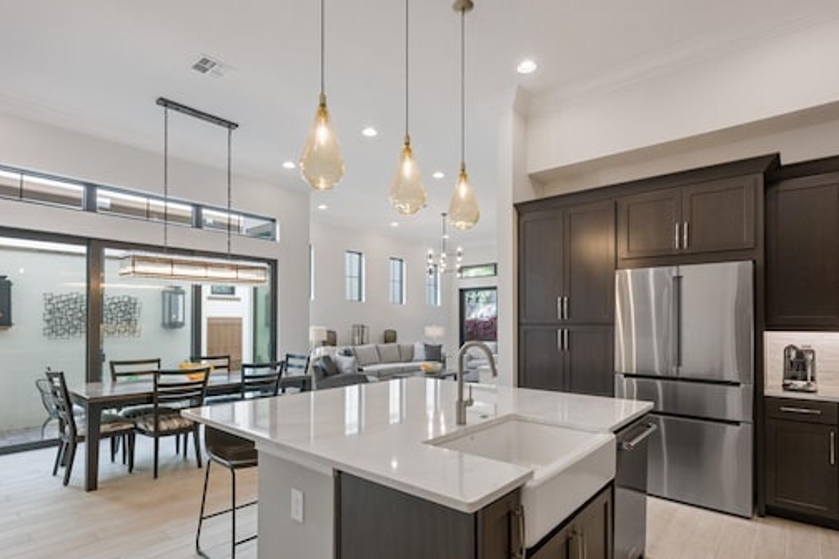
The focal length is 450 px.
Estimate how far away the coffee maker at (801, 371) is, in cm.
331.8
